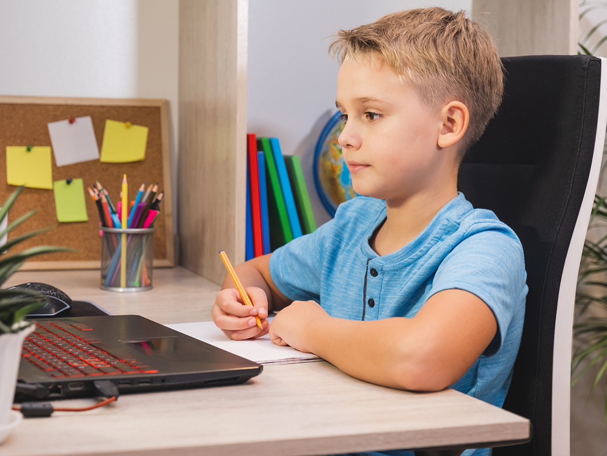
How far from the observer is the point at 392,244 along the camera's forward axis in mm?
922

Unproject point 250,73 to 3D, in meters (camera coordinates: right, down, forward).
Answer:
(-0.12, -0.36, 1.51)

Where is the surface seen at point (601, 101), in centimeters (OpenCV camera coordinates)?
(38, -16, 84)

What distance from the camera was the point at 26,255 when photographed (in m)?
0.41

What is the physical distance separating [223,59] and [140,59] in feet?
1.19

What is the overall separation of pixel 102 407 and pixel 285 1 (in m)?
1.22

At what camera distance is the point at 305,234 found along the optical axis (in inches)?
53.9

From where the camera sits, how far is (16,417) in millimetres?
444

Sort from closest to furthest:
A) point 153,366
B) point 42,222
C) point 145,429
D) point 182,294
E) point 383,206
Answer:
point 145,429, point 153,366, point 383,206, point 182,294, point 42,222

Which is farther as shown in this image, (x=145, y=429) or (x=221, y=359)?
(x=221, y=359)

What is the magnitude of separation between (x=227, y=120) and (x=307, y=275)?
384mm

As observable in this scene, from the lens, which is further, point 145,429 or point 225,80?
point 225,80

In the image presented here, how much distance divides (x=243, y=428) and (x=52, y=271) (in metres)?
1.08

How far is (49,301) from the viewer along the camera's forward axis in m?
0.89

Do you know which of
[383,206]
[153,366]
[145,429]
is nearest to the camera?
[145,429]

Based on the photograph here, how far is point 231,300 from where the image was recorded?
0.84 m

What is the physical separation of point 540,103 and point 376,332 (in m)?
0.45

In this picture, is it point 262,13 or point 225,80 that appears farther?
point 262,13

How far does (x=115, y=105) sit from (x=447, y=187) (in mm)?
916

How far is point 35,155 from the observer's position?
145cm

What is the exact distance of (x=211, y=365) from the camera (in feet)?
1.97

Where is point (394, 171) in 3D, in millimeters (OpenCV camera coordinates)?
(117, -73, 841)

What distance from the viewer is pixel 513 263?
0.75m
